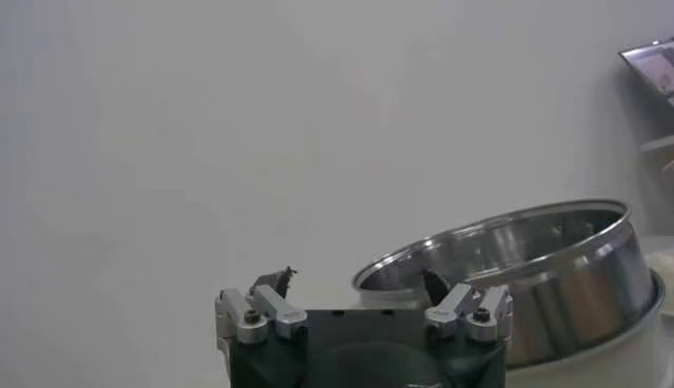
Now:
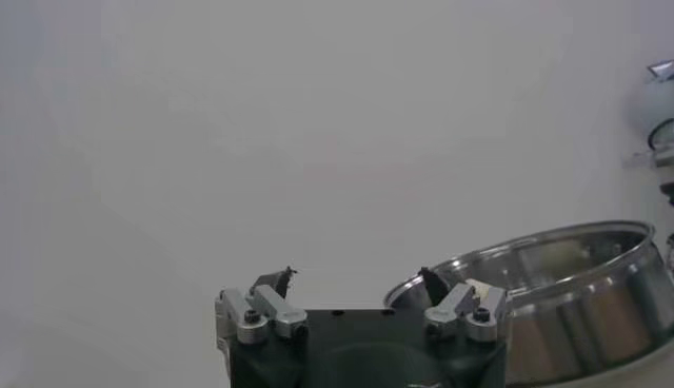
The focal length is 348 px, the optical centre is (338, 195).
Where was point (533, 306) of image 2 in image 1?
[507, 286]
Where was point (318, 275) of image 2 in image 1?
[288, 255]
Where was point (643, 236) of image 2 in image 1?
[619, 215]
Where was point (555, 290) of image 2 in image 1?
[529, 270]
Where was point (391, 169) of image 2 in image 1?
[365, 146]
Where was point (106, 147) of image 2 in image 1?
[52, 115]
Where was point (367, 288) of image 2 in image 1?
[338, 268]
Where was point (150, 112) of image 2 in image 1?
[102, 77]
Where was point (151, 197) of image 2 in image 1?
[105, 172]
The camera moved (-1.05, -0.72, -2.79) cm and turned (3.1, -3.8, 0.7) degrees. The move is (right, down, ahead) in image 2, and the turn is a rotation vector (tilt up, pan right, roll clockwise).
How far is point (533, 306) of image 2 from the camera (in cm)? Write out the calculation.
In image 1: (507, 286)
Lens distortion: small
With the camera's turn undone = (507, 286) rotated by (-3.1, 3.8, -0.7) degrees = (541, 308)
Shift in x = 541 − 533 = 8 px, too small to triangulate
Estimated depth ≈ 27.6 cm
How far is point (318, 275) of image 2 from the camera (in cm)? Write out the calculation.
In image 1: (288, 255)
Lens distortion: small
With the camera's turn undone = (288, 255) rotated by (-3.1, 3.8, -0.7) degrees = (312, 275)
Shift in x = 312 − 318 = -6 px, too small to triangulate
Estimated depth ≈ 69.9 cm
